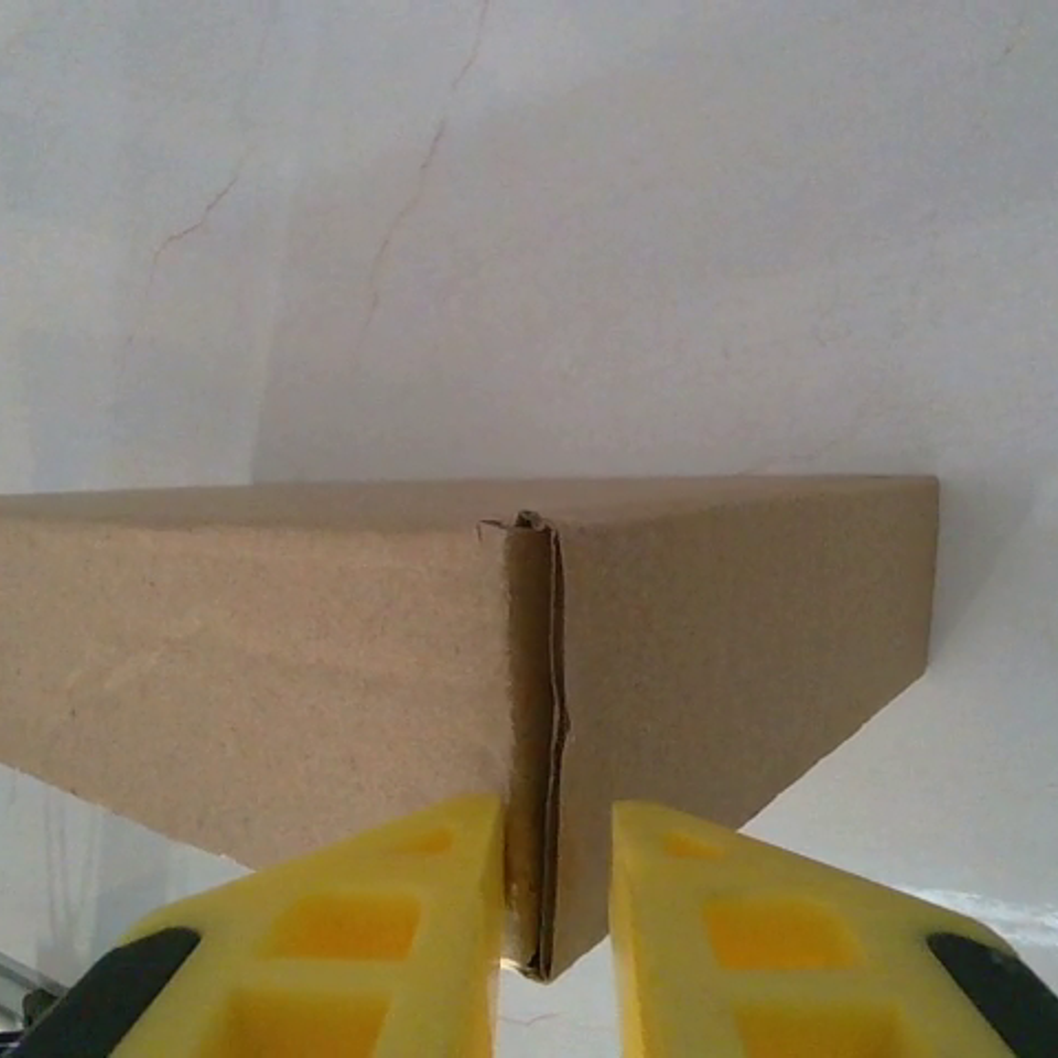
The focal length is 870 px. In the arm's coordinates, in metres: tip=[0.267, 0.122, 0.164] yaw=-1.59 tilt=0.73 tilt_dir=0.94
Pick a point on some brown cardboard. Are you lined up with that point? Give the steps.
Brown cardboard: pixel (261, 671)
Where the gripper would land, going straight down: (567, 834)
Error right in the image ≈ -0.045 m
Error up in the image ≈ 0.013 m
Image right, in the arm's axes = (cos(yaw), sin(yaw)) = (cos(-1.59), sin(-1.59)) = (-0.019, -1.000)
Image up, in the arm's axes = (-sin(yaw), cos(yaw)) = (1.000, -0.019)
Move = error right × image right + error up × image up = -0.045 × (-0.019, -1.000) + 0.013 × (1.000, -0.019) = (0.014, 0.045) m
Goal = tip + move = (0.267, 0.122) + (0.014, 0.045) = (0.281, 0.167) m
Length of the move = √(0.014² + 0.045²) = 0.047 m
Lined up (within 0.02 m)? 0.047 ≥ 0.02, so no
